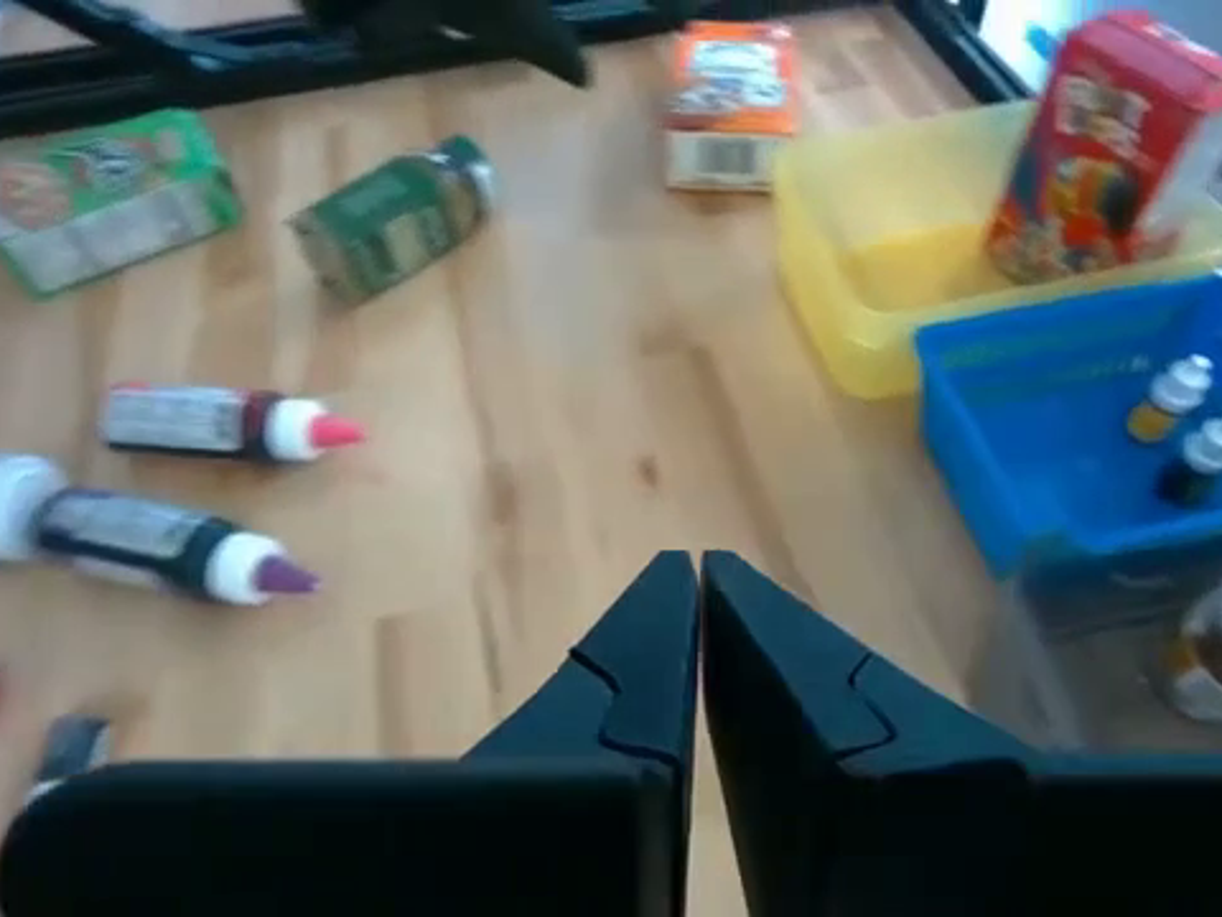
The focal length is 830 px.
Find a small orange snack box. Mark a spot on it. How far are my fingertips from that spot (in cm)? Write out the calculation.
Where the fingertips would meet: pixel (713, 594), depth ~ 10.9 cm
Small orange snack box: pixel (731, 105), depth ~ 47.0 cm
Forward = object depth - fingertip depth = 47.0 - 10.9 = 36.1 cm
Right of the fingertips ~ 4.6 cm
Down from the fingertips ~ -21.6 cm
Distance = sqrt(forward**2 + right**2 + down**2) = sqrt(36.1**2 + 4.6**2 + (-21.6)**2) = 42.3 cm
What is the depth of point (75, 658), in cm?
33.4
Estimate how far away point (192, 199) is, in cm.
46.5
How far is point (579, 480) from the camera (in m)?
0.377
